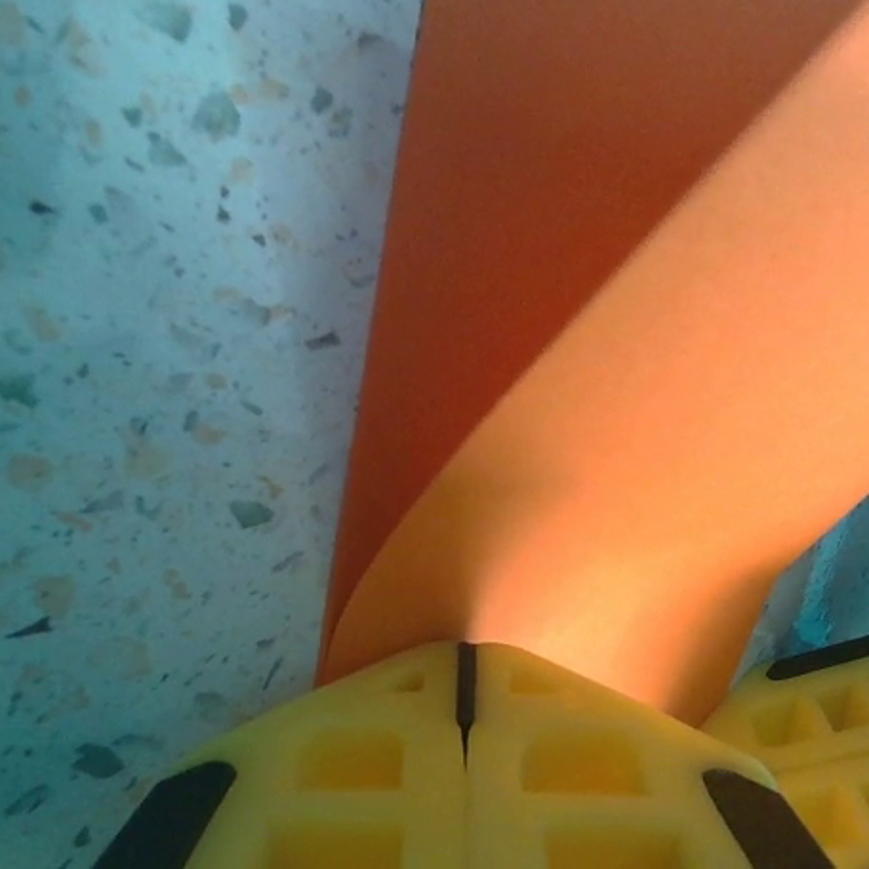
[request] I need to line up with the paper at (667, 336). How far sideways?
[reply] 2.4 centimetres to the right
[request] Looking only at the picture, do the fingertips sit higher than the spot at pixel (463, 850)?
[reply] yes
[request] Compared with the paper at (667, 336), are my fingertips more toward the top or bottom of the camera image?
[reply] bottom
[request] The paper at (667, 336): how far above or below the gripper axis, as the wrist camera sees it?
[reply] 3.9 centimetres up
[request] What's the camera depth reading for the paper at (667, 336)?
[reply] 9.1 centimetres
